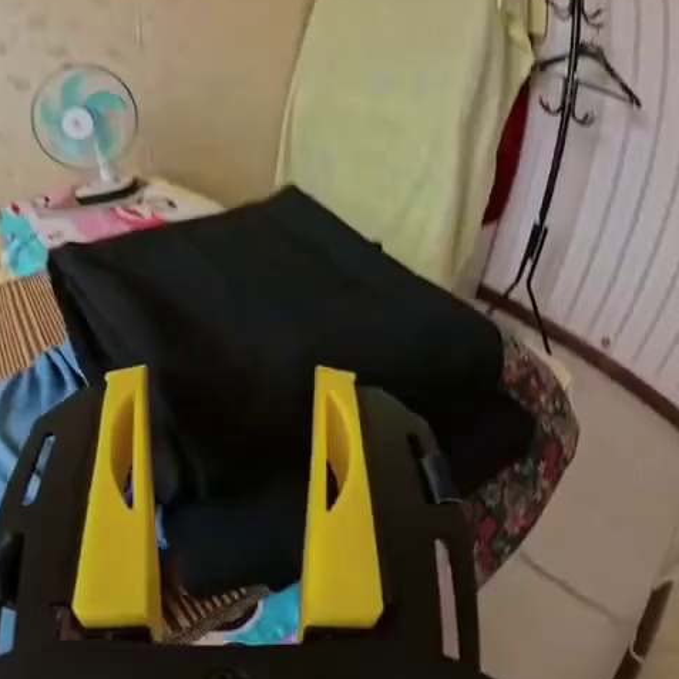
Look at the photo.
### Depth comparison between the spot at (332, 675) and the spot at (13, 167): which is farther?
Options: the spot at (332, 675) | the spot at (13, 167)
the spot at (13, 167)

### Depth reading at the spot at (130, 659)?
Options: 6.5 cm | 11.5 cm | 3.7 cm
3.7 cm

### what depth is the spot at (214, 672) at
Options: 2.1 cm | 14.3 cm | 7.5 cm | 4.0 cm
4.0 cm

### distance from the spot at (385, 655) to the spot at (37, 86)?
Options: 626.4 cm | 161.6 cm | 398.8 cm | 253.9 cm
161.6 cm

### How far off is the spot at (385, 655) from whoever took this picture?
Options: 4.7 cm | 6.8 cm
4.7 cm

